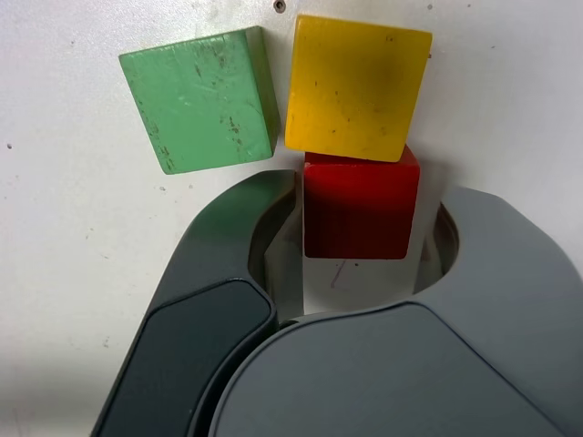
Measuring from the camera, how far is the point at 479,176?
0.538 feet

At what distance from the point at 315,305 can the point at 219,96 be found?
0.445ft

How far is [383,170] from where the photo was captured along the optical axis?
119mm

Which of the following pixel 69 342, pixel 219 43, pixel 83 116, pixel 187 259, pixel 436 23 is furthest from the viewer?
pixel 69 342

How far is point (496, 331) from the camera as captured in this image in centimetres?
6.0

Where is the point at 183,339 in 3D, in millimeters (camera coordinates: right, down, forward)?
(-20, 23, 67)

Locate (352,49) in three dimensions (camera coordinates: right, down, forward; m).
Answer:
(0.019, -0.051, 0.106)

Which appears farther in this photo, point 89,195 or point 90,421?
point 90,421

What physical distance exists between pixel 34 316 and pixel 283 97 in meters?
0.204

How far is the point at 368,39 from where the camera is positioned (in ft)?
0.343

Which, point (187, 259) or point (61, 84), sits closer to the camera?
point (187, 259)

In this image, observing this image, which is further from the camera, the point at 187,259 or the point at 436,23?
the point at 436,23

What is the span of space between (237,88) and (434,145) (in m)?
0.093

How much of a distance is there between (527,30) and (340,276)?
0.447ft

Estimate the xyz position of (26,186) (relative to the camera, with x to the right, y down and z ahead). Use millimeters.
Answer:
(-129, -16, 174)

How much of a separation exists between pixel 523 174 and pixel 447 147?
0.040 m

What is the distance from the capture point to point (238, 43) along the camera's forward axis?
106mm

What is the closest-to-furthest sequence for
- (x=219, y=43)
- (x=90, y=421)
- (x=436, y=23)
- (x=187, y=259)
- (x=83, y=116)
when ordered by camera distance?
(x=187, y=259) → (x=219, y=43) → (x=436, y=23) → (x=83, y=116) → (x=90, y=421)

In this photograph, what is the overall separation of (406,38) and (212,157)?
0.072 meters

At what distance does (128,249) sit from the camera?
0.191 metres

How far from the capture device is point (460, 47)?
13.7 centimetres

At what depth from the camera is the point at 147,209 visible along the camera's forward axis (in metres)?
0.179

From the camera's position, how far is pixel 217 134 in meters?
0.120
